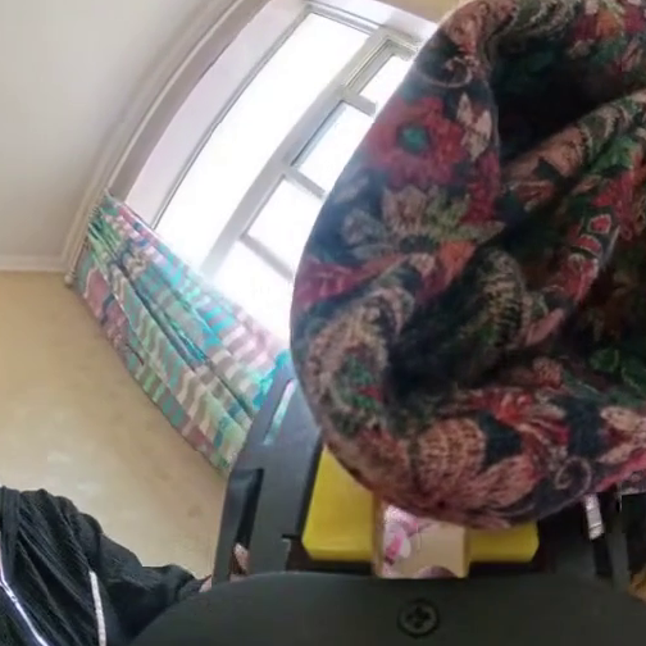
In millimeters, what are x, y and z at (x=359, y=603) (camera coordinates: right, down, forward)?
(3, 41, 44)

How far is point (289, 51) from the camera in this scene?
1.52 meters

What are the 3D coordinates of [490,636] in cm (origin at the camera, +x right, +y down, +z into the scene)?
(2.0, 4.4, 3.4)

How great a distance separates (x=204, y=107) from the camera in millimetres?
1593

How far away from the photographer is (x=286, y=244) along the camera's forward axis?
1.41m

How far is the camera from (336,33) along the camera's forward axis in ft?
4.64

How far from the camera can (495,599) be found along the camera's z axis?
0.04m

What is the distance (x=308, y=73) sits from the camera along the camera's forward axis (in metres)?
1.46

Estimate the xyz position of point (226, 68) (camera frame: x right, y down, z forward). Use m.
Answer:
(-0.539, -1.222, 1.524)

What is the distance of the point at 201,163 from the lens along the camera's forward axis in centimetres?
166.8

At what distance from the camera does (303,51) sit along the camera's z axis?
1486 mm

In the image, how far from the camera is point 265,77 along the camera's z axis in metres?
1.56
